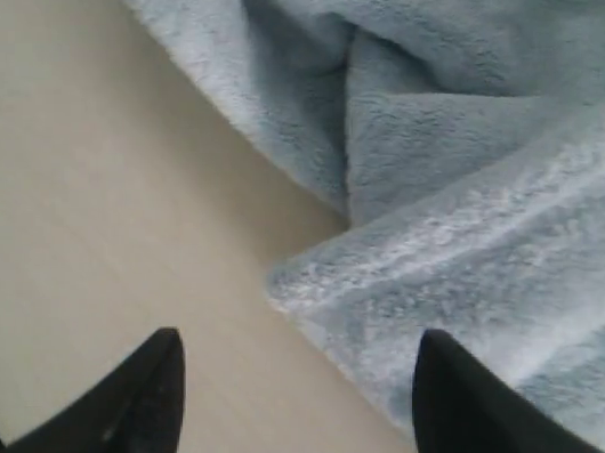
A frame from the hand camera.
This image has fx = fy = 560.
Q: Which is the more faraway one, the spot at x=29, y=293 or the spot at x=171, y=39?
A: the spot at x=29, y=293
